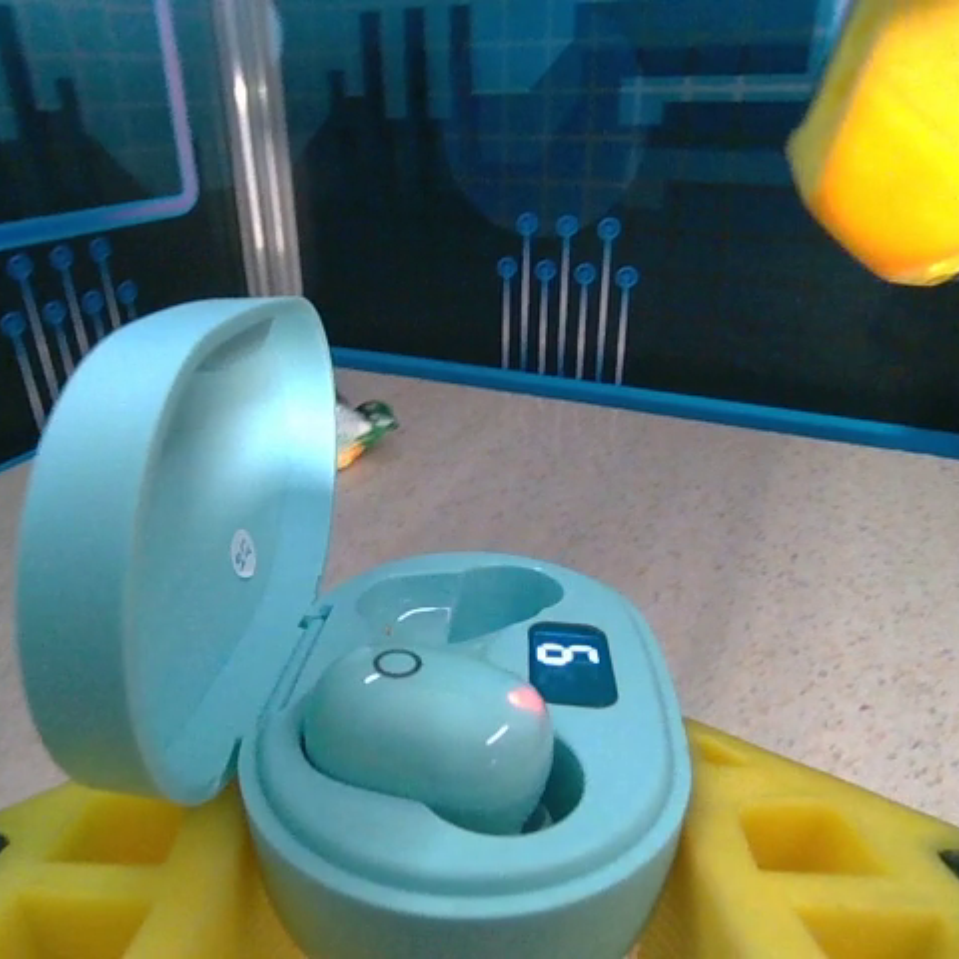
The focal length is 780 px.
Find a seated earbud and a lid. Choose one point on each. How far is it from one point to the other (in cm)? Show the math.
Seated earbud: at (438, 728), depth ≈ 6.0 cm
Lid: at (180, 508), depth ≈ 7.2 cm
Gap in the image plane ≈ 2.9 cm
Depth gap = 7.2 - 6.0 = 1.2 cm
Total distance = sqrt(gap in the image plane^2 + depth gap^2) = sqrt(2.9^2 + 1.2^2) = 3.1 cm
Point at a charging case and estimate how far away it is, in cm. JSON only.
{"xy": [180, 634], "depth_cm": 7.0}
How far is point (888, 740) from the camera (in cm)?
30.6
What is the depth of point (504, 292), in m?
0.715
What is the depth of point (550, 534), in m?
0.454
